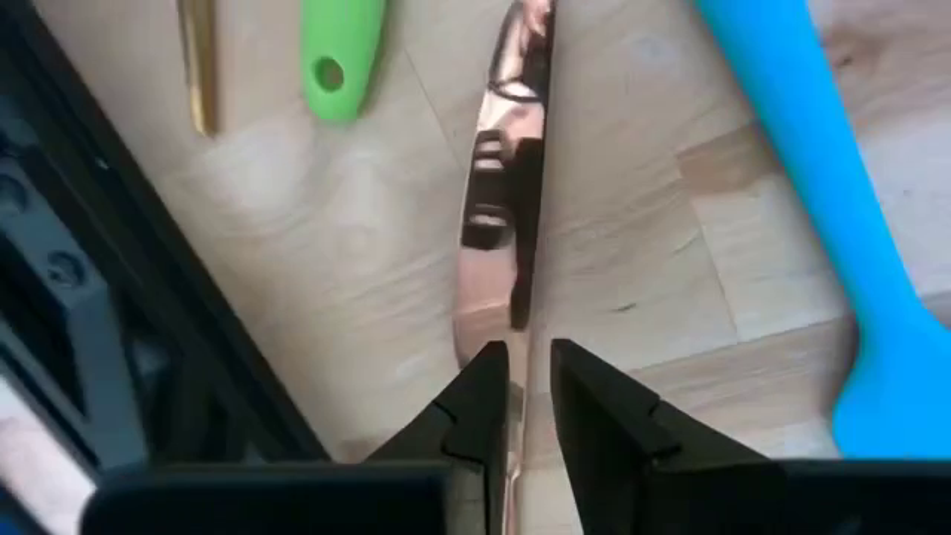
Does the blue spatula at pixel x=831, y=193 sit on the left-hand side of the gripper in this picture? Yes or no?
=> No
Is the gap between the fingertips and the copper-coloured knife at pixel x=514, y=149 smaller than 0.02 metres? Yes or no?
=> No
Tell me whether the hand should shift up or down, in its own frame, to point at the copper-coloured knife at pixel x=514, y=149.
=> Up
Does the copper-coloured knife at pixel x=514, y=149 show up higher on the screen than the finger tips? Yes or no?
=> Yes
